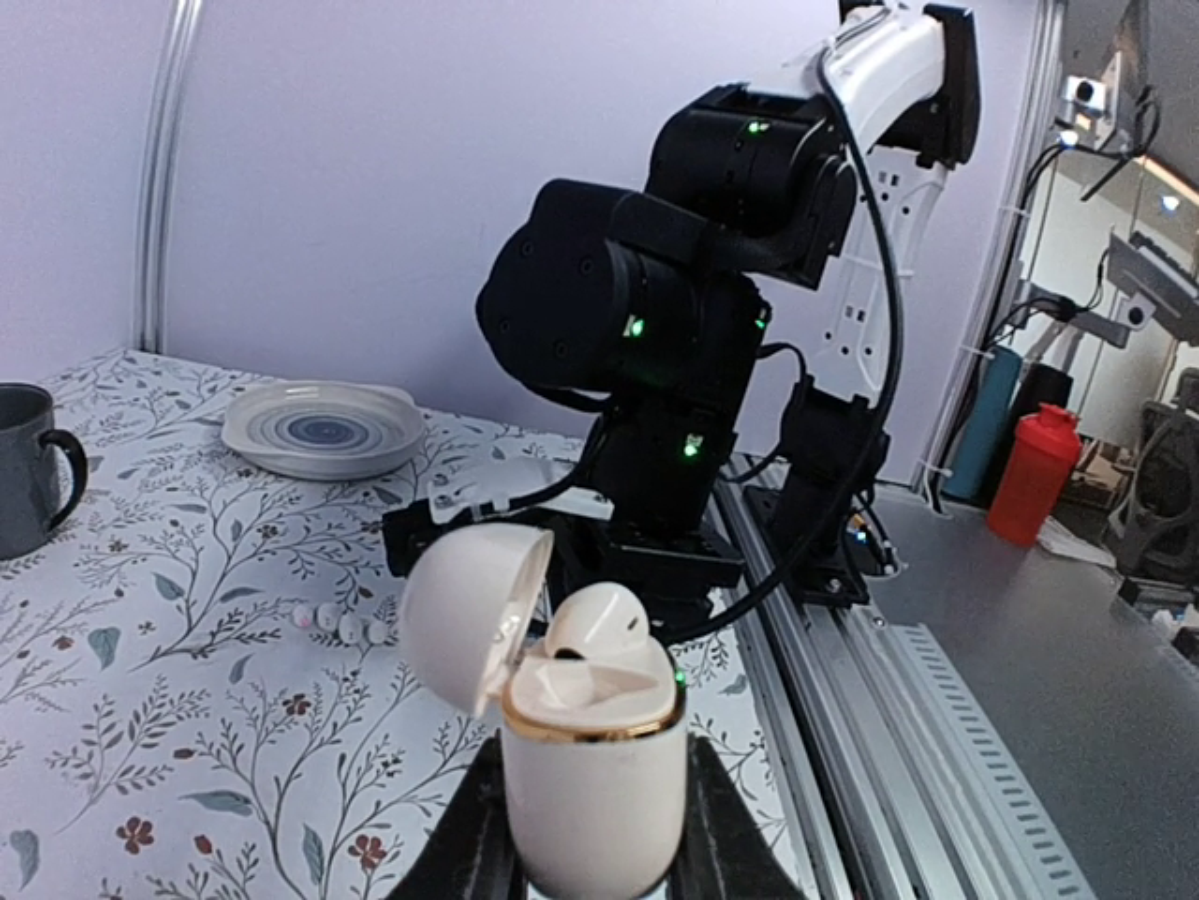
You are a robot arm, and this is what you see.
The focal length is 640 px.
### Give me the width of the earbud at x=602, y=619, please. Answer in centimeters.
The real width of the earbud at x=602, y=619 is roughly 1.4 cm.

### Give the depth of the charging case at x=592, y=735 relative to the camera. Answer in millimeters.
Looking through the camera, the charging case at x=592, y=735 is about 61 mm away.

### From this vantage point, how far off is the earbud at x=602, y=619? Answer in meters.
From where the picture was taken, the earbud at x=602, y=619 is about 0.086 m away.

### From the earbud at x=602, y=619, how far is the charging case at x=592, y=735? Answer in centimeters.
The charging case at x=592, y=735 lies at a distance from the earbud at x=602, y=619 of about 2.6 cm.

